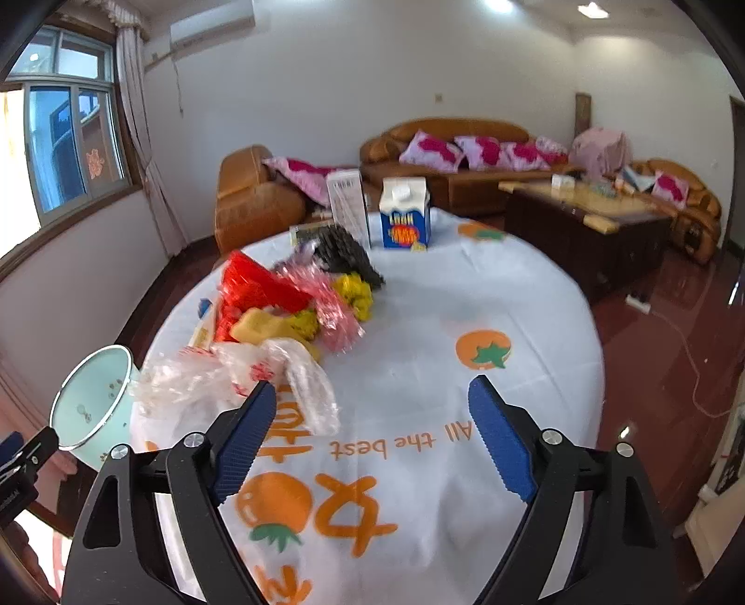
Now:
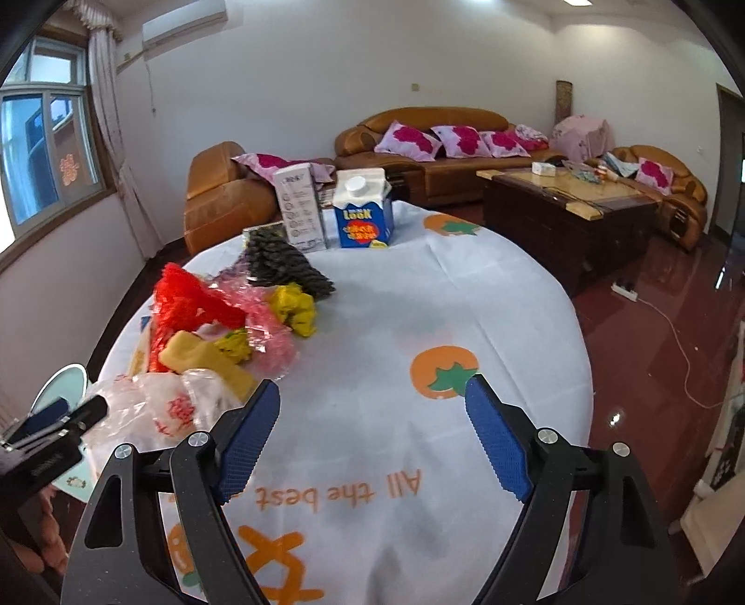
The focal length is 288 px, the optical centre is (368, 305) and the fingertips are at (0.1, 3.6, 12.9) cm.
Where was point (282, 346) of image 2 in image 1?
[347, 326]
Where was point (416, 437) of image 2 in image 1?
[465, 397]
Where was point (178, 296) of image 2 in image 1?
[247, 279]
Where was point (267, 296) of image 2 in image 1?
[331, 282]
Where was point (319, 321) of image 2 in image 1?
[373, 308]
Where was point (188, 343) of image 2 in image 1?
[263, 319]
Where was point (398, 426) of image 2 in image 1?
[450, 389]
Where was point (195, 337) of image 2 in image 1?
[267, 314]
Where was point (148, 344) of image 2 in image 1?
[213, 322]
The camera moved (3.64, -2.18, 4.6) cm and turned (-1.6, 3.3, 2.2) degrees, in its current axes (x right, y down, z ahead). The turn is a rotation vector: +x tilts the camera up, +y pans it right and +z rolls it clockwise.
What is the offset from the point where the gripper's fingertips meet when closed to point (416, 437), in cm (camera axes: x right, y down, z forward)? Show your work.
In image 1: (465, 397)
Lens distortion: small
Without the rotation = (465, 397) rotated by (1.6, -3.3, -2.2) degrees = (449, 383)
Disparity in y = 383 - 437 = -54 px
Pixels from centre = 383 - 305 = 78 px
Depth = (focal length * move down - pixels from centre * move ahead) / disparity = (288 * (-2.18) - 78 * 4.6) / (-54) = (-627.84 - 358.8) / (-54) = -986.64 / (-54) = 18.3 cm
Right of the camera ≈ 3.3 cm
Down from the camera ≈ 9.2 cm
From the fingertips = (right, down, depth) - fingertips = (3.3, 9.2, 18.3) - (0.1, 3.6, 12.9) = (3.2, 5.6, 5.4) cm
Is that point where the fingertips would close? no
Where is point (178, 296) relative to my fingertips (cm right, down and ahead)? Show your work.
In image 1: (247, 279)
Lens distortion: too large to triangulate
Depth by eye ≈ 23.5 cm
Right of the camera ≈ -18.4 cm
Down from the camera ≈ -0.9 cm
From the fingertips = (right, down, depth) - fingertips = (-18.4, -0.9, 23.5) - (0.1, 3.6, 12.9) = (-18.5, -4.5, 10.6) cm
Is that point where the fingertips would close? no
